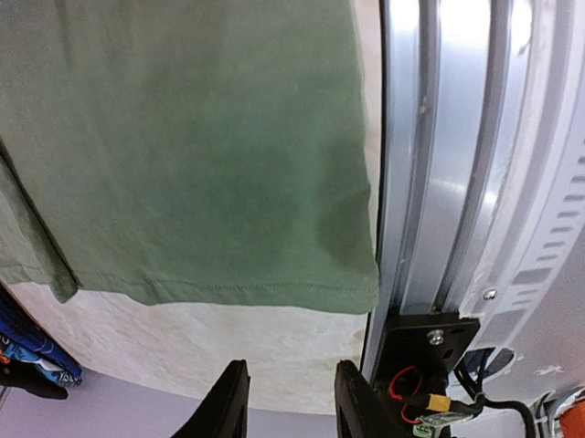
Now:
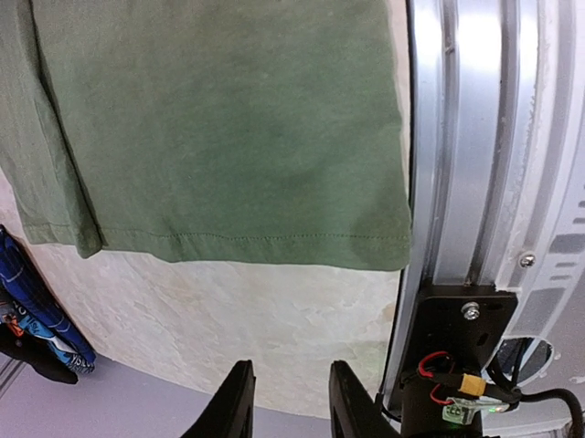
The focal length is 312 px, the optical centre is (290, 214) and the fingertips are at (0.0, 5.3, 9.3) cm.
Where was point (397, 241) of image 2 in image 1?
[364, 292]
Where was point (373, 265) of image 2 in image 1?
[342, 309]
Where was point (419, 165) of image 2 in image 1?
[387, 224]
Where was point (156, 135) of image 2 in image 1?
[118, 197]
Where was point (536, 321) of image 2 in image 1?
[499, 334]
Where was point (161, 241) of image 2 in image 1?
[136, 288]
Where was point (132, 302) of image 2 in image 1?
[113, 329]
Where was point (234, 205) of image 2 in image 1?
[204, 259]
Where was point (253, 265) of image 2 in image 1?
[228, 306]
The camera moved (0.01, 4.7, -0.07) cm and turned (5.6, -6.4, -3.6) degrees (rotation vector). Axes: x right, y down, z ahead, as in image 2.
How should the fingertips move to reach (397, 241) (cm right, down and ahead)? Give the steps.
In image 1: (364, 292)
Lens distortion: small
Corrected for the turn = (364, 292) rotated by (-5.6, 6.4, 3.6) degrees = (399, 335)
Disparity in y = 335 - 241 = 94 px
Pixels from centre = 335 - 214 = 121 px
Depth = (focal length * move down - pixels from centre * move ahead) / disparity = (312 * 4.7 - 121 * (-0.07)) / 94 = (1466.4 - (-8.47)) / 94 = 1474.87 / 94 = 15.7 cm
Right of the camera: about 5.7 cm
Down from the camera: about 1.4 cm
Offset = (right, down, depth) - fingertips = (5.7, 1.4, 15.7) - (0.0, 5.3, 9.3) = (5.7, -3.9, 6.4) cm
Between the fingers? no
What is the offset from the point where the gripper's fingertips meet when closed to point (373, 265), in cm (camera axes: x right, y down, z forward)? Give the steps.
In image 1: (342, 309)
Lens distortion: small
Corrected for the turn = (342, 309) rotated by (-5.6, 6.4, 3.6) degrees = (374, 351)
Disparity in y = 351 - 265 = 86 px
Pixels from centre = 351 - 214 = 137 px
Depth = (focal length * move down - pixels from centre * move ahead) / disparity = (312 * 4.7 - 137 * (-0.07)) / 86 = (1466.4 - (-9.59)) / 86 = 1475.99 / 86 = 17.2 cm
Right of the camera: about 4.7 cm
Down from the camera: about 3.0 cm
Offset = (right, down, depth) - fingertips = (4.7, 3.0, 17.2) - (0.0, 5.3, 9.3) = (4.7, -2.3, 7.9) cm
Between the fingers? no
